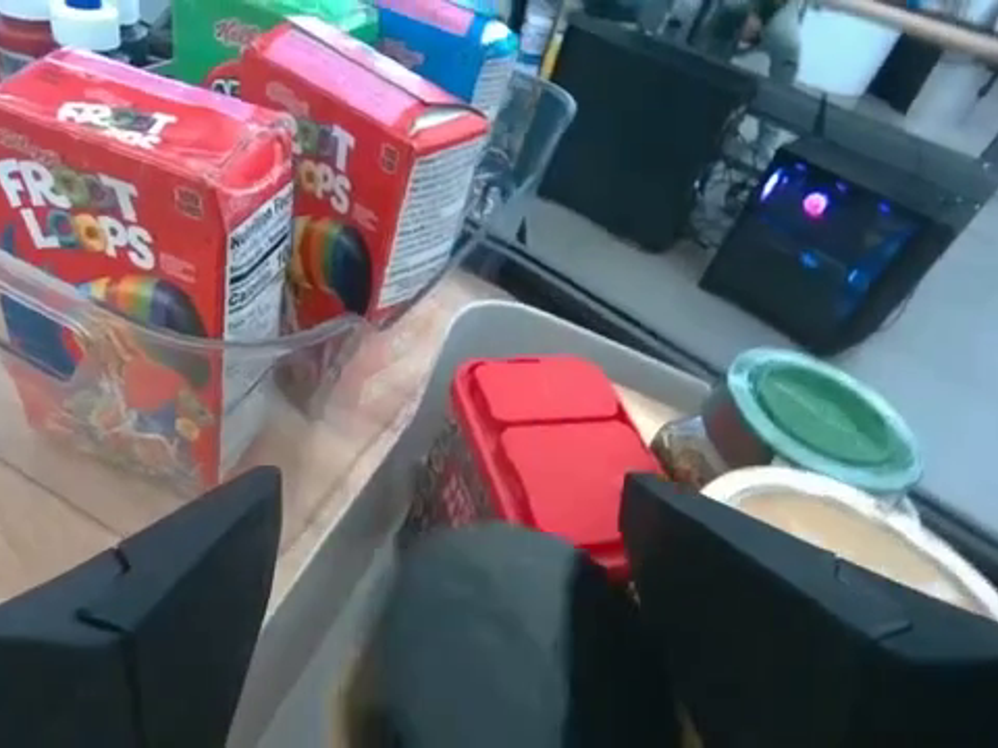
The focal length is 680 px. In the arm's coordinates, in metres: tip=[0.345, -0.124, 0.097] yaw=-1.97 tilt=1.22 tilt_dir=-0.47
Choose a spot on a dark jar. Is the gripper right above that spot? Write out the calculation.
Dark jar: pixel (493, 636)
Where the gripper would land: (460, 514)
Error right in the picture ≈ 0.003 m
Error up in the picture ≈ -0.023 m
Picture right, in the arm's axes = (cos(yaw), sin(yaw)) = (cos(-1.97), sin(-1.97)) = (-0.389, -0.921)
Picture up, in the arm's axes = (-sin(yaw), cos(yaw)) = (0.921, -0.389)
Move = error right × picture right + error up × picture up = 0.003 × (-0.389, -0.921) + (-0.023) × (0.921, -0.389) = (-0.022, 0.006) m
New position = tip + move = (0.345, -0.124) + (-0.022, 0.006) = (0.323, -0.118) m
Length of the move = √((-0.022)² + 0.006²) = 0.023 m
Lined up (within 0.02 m)? 0.023 ≥ 0.02, so no
